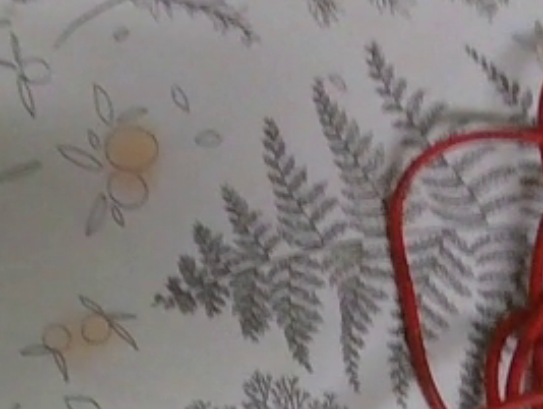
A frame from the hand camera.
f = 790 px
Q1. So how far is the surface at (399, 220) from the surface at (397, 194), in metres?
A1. 0.007 m.

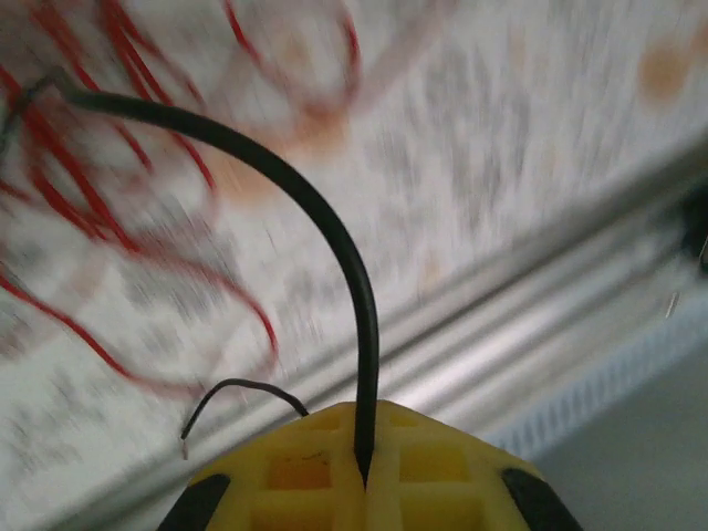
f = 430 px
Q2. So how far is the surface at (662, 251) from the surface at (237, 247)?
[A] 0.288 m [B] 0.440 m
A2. A

